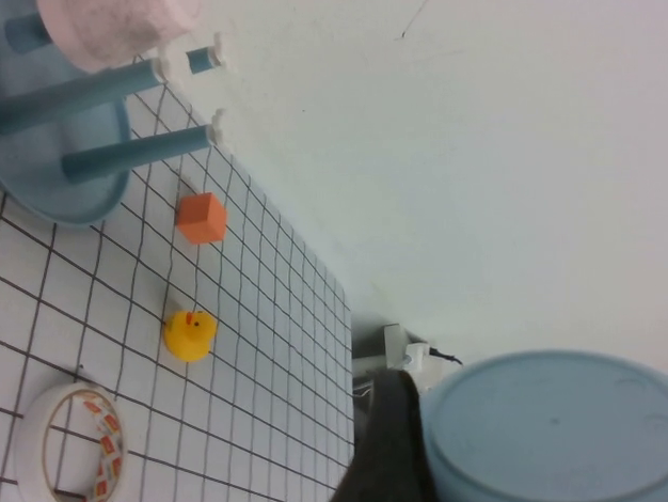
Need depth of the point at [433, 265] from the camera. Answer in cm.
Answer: Approx. 104 cm.
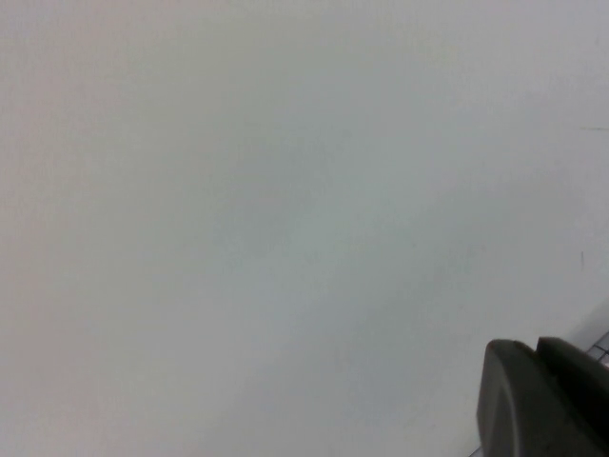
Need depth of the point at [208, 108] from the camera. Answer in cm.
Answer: Approx. 44 cm.
